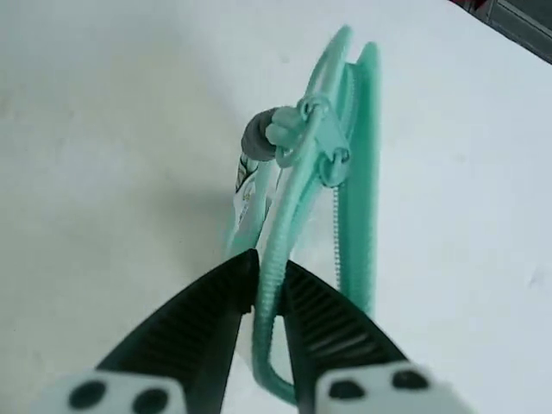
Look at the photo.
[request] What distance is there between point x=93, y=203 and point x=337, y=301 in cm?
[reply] Roughly 24.4 cm.
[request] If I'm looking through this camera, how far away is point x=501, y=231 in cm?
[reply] Roughly 39.9 cm.
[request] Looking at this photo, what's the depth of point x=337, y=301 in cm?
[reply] Roughly 10.8 cm.
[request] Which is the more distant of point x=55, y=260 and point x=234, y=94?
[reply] Point x=234, y=94.
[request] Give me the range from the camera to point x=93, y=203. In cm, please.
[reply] Roughly 29.7 cm.
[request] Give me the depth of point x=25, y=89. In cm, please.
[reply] Roughly 29.1 cm.
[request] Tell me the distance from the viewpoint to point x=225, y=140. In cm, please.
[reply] Roughly 32.7 cm.
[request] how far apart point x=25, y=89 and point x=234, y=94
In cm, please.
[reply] Roughly 15.7 cm.
